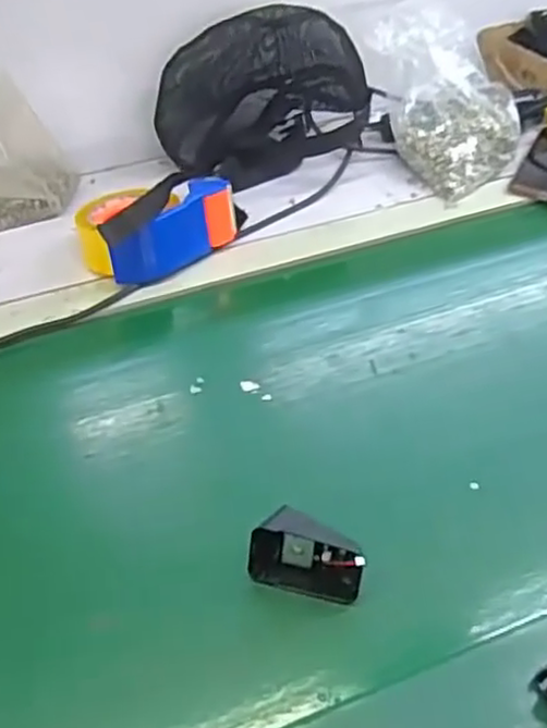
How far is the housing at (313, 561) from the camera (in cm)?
46.5
